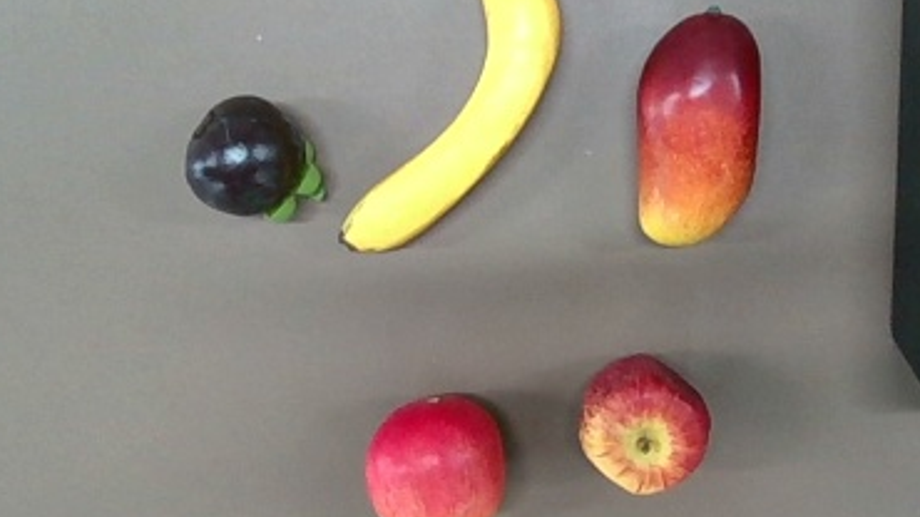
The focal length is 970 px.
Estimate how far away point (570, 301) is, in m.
0.552
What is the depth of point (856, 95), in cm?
52.6
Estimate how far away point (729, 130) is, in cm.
47.6
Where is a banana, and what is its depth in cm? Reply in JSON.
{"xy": [441, 175], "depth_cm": 50.3}
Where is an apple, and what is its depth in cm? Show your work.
Position in the image: (645, 416)
Opposite edges: (595, 377), (690, 472)
Size in pixels = √((690 - 595)² + (472 - 377)²) = 134 px
Real size ≈ 7.0 cm
Distance from the camera = focal length × real size / size in pixels = 970 × 7.0 / 134 = 50.7 cm
